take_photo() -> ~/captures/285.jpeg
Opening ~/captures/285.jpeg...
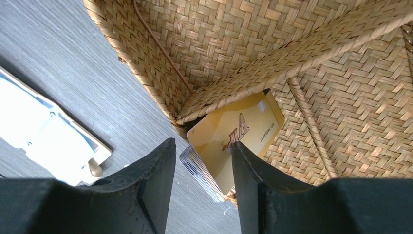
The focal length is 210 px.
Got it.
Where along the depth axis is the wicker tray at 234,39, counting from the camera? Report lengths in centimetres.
17.4 cm
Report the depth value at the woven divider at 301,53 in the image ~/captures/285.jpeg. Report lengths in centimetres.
13.2 cm
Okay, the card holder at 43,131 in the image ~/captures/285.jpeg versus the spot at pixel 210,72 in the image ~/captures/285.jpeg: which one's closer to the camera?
the spot at pixel 210,72 in the image ~/captures/285.jpeg
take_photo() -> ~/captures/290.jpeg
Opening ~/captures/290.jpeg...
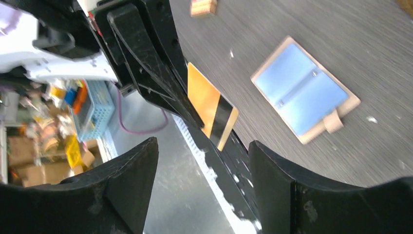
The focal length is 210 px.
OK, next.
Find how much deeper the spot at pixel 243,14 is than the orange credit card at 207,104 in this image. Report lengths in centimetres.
27.0 cm
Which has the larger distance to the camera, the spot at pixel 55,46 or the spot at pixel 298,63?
the spot at pixel 298,63
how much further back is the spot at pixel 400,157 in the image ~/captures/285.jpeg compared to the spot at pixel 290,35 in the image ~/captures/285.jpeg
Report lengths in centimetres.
3.8 cm
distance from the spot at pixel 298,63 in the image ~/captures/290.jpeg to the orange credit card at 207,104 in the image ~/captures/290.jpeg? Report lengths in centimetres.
25.6 cm
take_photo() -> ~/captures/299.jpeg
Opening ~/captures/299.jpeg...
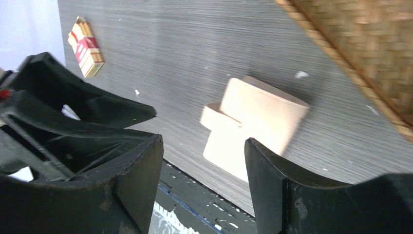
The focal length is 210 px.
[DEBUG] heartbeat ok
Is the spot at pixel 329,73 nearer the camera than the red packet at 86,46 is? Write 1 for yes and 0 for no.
1
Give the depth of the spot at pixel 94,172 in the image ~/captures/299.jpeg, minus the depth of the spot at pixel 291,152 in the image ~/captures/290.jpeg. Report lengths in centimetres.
-28.2 cm
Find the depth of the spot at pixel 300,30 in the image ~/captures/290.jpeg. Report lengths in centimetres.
36.3 cm
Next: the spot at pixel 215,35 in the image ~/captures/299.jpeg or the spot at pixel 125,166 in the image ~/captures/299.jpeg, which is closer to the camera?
the spot at pixel 125,166 in the image ~/captures/299.jpeg
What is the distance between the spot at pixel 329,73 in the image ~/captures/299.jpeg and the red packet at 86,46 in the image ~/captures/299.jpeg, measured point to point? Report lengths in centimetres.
42.9 cm
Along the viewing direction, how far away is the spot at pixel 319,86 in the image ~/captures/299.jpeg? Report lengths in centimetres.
19.5 cm
